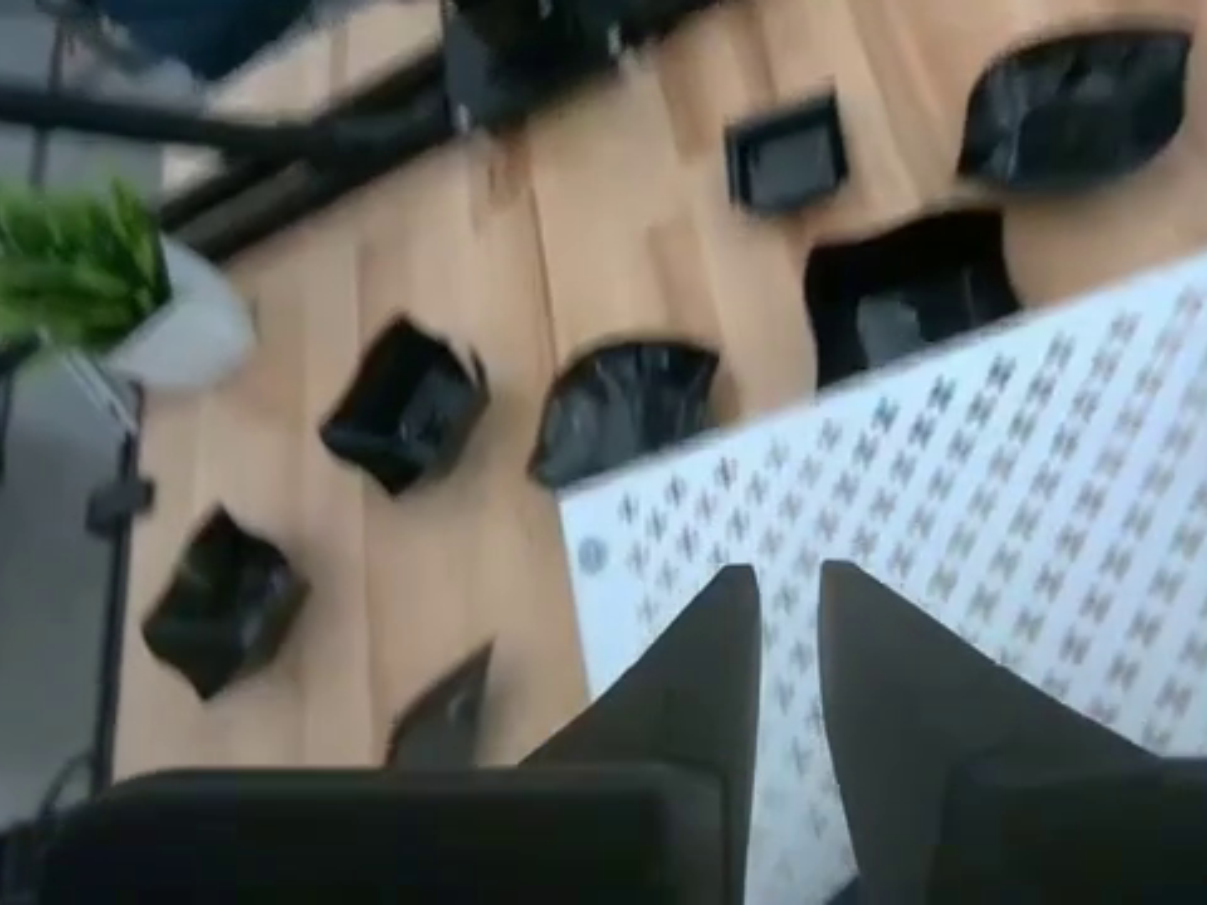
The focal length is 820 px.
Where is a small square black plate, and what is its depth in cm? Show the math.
Location: (783, 147)
Edge pixels: (731, 178), (843, 141)
Apparent size = √((843 - 731)² + (178 - 141)²) = 118 px
Physical size ≈ 5.9 cm
Distance = focal length · physical size / apparent size = 820 · 5.9 / 118 = 41.0 cm
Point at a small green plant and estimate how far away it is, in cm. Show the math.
Location: (61, 287)
Edge pixels: (43, 341), (48, 191)
Apparent size = √((48 - 43)² + (341 - 191)²) = 150 px
Physical size ≈ 8.3 cm
Distance = focal length · physical size / apparent size = 820 · 8.3 / 150 = 45.4 cm
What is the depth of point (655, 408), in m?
0.38
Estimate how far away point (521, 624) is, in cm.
40.2
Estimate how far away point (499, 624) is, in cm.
40.7
